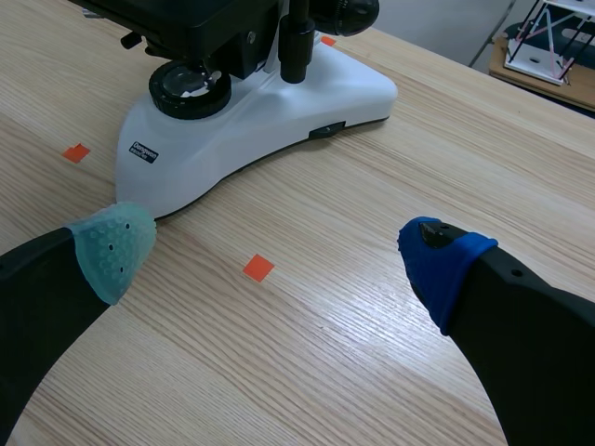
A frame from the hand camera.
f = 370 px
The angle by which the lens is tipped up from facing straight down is 32 degrees.
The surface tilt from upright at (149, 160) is 71 degrees.
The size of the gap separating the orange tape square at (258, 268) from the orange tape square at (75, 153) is 197 millimetres.
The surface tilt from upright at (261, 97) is 54 degrees.
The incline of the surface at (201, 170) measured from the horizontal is 85 degrees.
